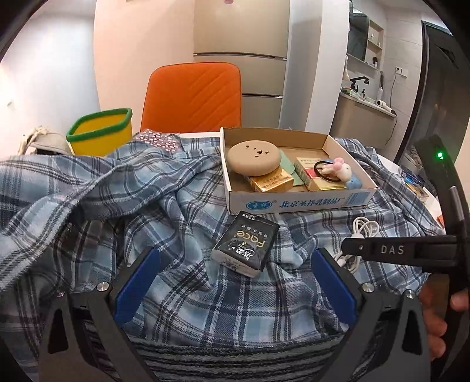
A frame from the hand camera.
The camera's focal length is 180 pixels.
<question>Which has the larger distance to the camera, the orange chair or the plush bunny?</question>
<answer>Looking at the orange chair and the plush bunny, the one further back is the orange chair.</answer>
<question>Find the distance between the tan round cushion and the camera.</question>
<answer>The camera sees the tan round cushion at a depth of 25.2 cm.</answer>
<question>Checking: how far is the black tissue pack from my camera right now?</question>
<answer>The distance between the camera and the black tissue pack comes out to 16.1 cm.</answer>
<question>Is the black tissue pack's width under 10 cm? (yes/no)</question>
<answer>Yes</answer>
<question>Tell me: the cardboard box or the plaid cloth, which is nearer the camera?</question>
<answer>For the cardboard box versus the plaid cloth, closer to the camera is the plaid cloth.</answer>
